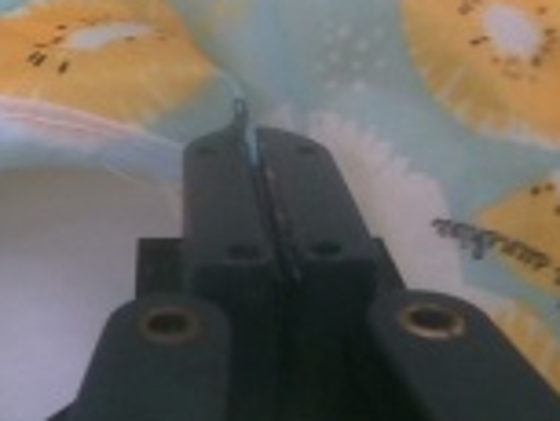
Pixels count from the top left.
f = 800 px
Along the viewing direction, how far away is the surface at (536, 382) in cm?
6.7
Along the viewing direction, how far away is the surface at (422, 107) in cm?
15.4
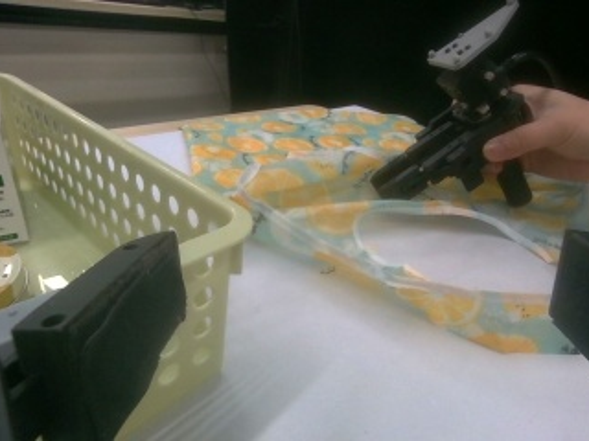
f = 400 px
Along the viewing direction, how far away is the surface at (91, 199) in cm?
25.1
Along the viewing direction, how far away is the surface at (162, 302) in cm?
8.4
